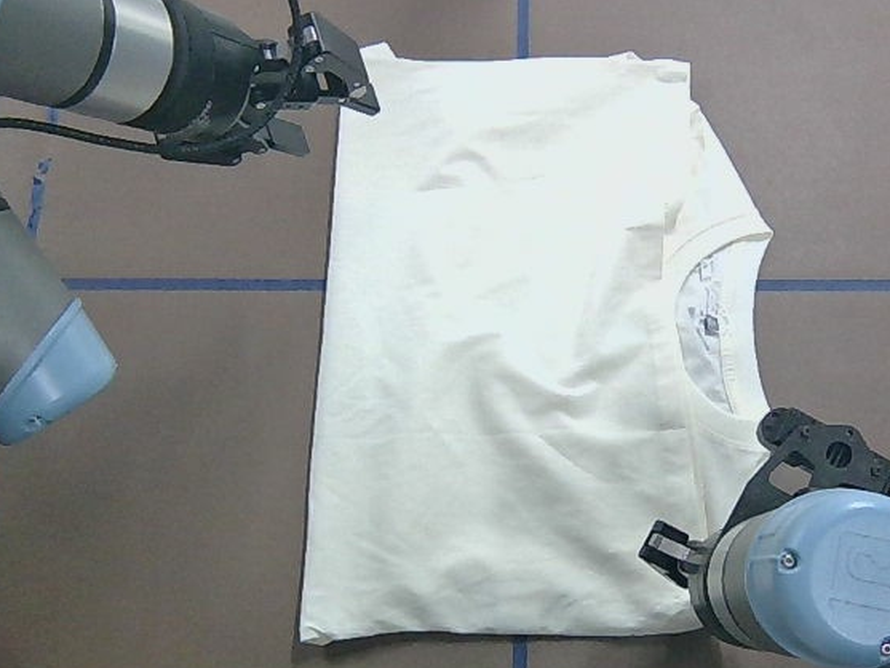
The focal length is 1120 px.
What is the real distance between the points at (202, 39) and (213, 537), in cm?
36.9
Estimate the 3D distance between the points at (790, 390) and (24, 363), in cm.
54.2
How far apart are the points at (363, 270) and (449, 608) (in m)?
0.277
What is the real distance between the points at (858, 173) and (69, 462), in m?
0.671
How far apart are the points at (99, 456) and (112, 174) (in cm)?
25.0
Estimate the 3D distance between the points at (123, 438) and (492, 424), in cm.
28.2
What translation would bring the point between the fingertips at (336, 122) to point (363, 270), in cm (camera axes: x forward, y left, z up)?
11.9, 0.1, -8.6
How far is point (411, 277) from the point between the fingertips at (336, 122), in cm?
15.0
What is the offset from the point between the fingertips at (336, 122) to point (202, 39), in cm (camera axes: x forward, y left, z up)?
-15.5, 4.3, 0.4
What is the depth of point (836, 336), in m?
0.887
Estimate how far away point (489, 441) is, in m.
0.836
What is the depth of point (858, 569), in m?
0.466
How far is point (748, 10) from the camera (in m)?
0.995
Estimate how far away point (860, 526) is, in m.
0.468
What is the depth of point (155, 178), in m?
0.931
